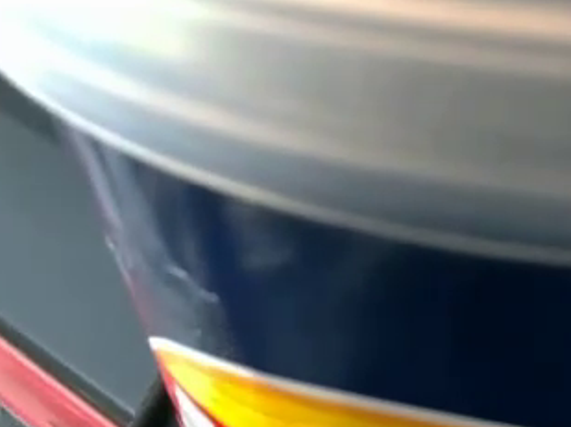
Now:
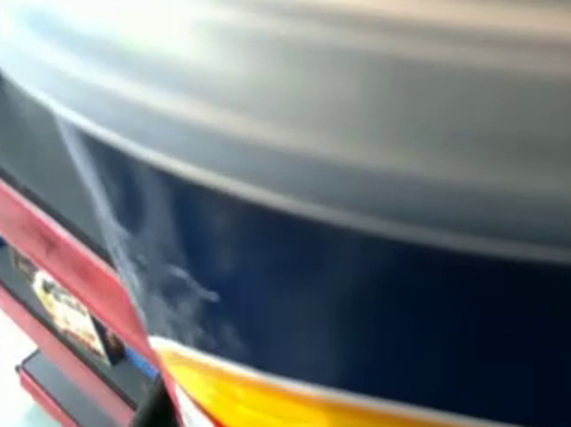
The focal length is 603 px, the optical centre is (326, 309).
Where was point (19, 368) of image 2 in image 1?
out of view
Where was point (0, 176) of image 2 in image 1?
out of view
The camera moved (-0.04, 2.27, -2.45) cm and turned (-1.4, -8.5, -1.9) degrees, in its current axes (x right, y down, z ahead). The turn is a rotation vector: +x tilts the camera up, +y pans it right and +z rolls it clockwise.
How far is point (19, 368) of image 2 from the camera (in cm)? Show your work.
Same point in image 1: out of view, so can't triangulate
Depth ≈ 130.1 cm
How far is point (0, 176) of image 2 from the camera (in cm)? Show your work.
Same point in image 1: out of view, so can't triangulate
Depth ≈ 45.2 cm
